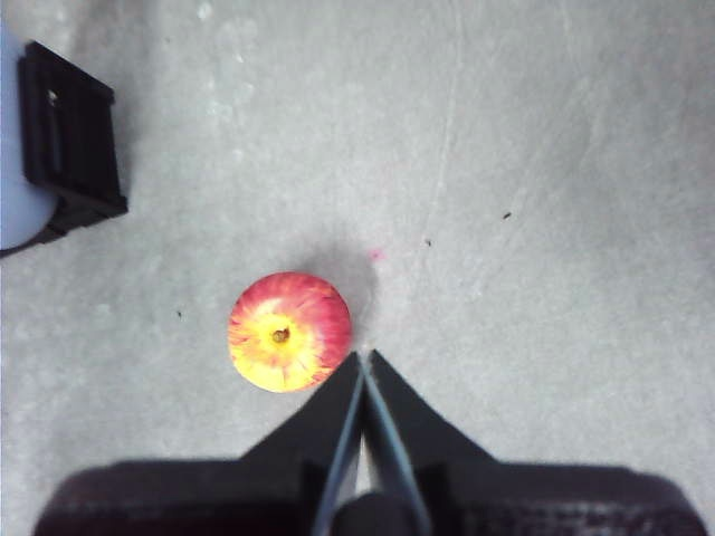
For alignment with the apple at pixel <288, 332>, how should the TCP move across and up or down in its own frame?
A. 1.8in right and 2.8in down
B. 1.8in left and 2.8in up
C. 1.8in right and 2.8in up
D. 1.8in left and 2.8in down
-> D. 1.8in left and 2.8in down
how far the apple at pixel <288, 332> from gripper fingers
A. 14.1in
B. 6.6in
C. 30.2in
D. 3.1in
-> B. 6.6in
